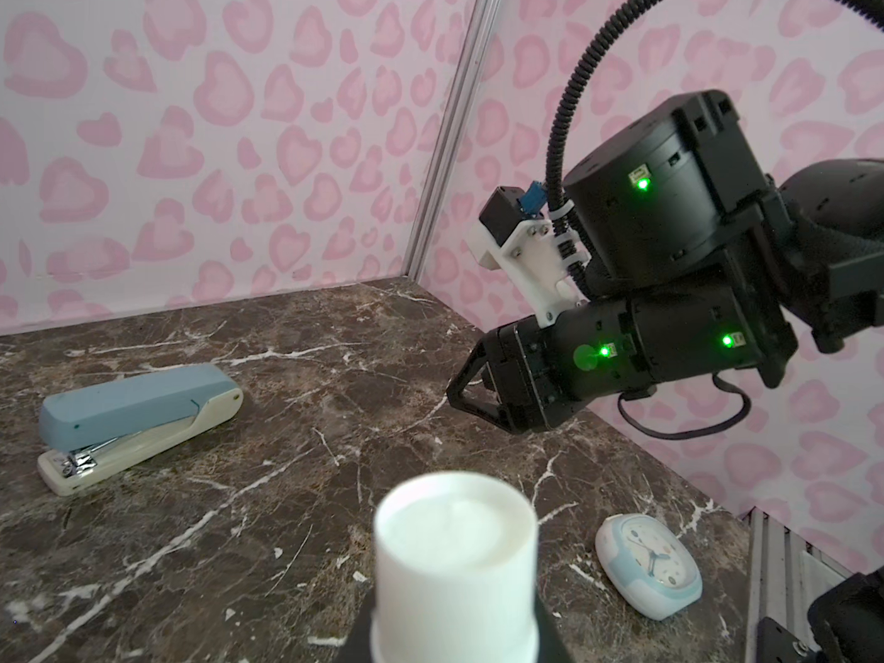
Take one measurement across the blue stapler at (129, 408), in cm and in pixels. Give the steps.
Physical span ≈ 6.8 cm
Endpoints: (116, 381), (152, 455)
Apparent span = √((152 − 116)² + (455 − 381)²) = 82 px
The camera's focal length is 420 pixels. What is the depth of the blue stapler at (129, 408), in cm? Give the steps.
Depth = focal length × physical span / apparent span = 420 × 6.8 / 82 = 34.8 cm
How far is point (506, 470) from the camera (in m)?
0.513
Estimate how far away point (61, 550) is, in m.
0.294
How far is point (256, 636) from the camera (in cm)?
29.3
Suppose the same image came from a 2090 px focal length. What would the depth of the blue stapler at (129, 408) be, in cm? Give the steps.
Depth = focal length × physical span / apparent span = 2090 × 6.8 / 82 = 173.3 cm
